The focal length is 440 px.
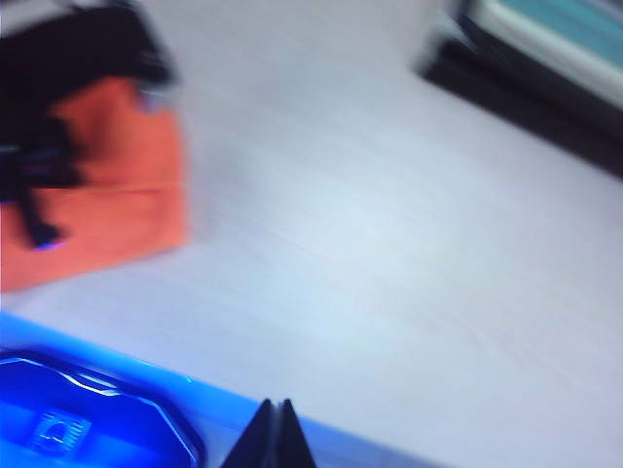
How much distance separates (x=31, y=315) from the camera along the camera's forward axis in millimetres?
310

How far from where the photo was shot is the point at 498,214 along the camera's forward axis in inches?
16.25

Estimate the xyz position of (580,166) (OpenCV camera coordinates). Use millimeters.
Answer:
(264, -66, 445)

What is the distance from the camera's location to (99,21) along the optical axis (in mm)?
233

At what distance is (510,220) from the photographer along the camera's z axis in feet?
1.359

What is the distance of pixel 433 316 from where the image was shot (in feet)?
1.242

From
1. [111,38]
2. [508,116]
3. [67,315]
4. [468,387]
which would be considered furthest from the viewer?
[508,116]

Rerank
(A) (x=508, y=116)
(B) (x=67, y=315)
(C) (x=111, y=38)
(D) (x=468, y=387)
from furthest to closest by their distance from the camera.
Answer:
(A) (x=508, y=116) > (D) (x=468, y=387) > (B) (x=67, y=315) > (C) (x=111, y=38)

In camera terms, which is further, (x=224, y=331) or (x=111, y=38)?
(x=224, y=331)

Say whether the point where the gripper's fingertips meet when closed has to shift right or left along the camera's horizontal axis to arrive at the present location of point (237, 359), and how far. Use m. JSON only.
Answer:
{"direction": "left", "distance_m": 0.052}

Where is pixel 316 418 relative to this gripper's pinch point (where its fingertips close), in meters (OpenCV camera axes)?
(0.009, 0.105, 0.244)

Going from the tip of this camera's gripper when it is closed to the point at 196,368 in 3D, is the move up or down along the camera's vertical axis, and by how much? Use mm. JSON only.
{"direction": "down", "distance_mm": 63}

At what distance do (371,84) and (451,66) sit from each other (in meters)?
0.073

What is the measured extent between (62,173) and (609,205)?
18.76 inches

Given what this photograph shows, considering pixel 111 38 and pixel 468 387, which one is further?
pixel 468 387

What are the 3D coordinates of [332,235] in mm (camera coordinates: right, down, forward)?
(13, 2, 372)

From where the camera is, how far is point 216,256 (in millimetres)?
347

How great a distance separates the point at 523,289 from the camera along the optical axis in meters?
0.403

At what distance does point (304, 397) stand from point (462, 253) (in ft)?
0.608

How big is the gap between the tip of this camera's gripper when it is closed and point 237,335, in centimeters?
25.2

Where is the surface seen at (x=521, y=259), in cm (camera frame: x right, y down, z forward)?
(18.8, 2.5, 40.9)

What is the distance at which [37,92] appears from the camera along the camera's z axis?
0.220 meters

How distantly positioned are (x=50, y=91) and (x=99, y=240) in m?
0.125

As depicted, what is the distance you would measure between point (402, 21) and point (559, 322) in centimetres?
31.8

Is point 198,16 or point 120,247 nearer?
point 120,247

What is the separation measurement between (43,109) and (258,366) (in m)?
0.220

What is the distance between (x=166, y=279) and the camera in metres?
0.335
